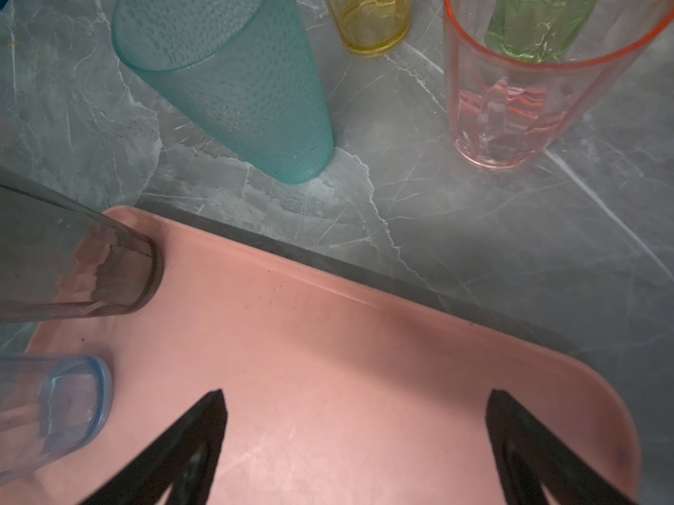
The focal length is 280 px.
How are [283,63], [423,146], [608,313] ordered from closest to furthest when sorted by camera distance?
[283,63] → [608,313] → [423,146]

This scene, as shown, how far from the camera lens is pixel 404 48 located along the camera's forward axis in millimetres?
221

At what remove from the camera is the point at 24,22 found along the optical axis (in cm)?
38.3

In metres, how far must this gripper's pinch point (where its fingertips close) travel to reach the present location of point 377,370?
0.081

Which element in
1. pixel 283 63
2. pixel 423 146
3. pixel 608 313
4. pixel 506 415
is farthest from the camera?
pixel 423 146

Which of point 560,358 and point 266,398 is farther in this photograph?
point 266,398

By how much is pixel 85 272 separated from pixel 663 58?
0.383 meters

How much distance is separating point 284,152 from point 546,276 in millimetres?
168

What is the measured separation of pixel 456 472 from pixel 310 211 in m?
0.171

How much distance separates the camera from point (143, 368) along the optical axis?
0.218 m

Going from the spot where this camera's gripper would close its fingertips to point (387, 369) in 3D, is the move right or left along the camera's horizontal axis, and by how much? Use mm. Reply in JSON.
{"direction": "right", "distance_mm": 26}

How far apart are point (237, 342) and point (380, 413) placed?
103 millimetres

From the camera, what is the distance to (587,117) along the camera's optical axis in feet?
0.563

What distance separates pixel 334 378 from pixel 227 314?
8.7 centimetres

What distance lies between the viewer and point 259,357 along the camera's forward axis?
195 millimetres

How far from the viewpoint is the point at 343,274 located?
19.4 cm

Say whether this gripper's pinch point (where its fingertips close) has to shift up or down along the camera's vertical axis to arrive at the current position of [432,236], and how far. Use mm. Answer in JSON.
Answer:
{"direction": "up", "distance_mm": 58}

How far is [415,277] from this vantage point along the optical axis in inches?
7.09

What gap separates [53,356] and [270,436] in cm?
15.6

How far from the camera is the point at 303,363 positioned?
18.5 centimetres

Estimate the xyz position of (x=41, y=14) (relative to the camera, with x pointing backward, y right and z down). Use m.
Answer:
(-0.378, -0.374, -0.283)

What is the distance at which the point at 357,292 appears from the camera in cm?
18.1

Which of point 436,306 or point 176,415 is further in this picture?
point 176,415

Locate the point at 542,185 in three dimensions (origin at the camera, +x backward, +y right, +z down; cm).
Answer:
(-17.1, 12.9, -3.9)

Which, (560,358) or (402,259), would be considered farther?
(402,259)

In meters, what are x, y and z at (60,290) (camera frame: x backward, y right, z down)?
(-0.171, -0.155, 0.020)

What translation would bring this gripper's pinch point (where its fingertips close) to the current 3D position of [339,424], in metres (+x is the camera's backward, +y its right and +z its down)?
(-0.076, -0.002, 0.048)
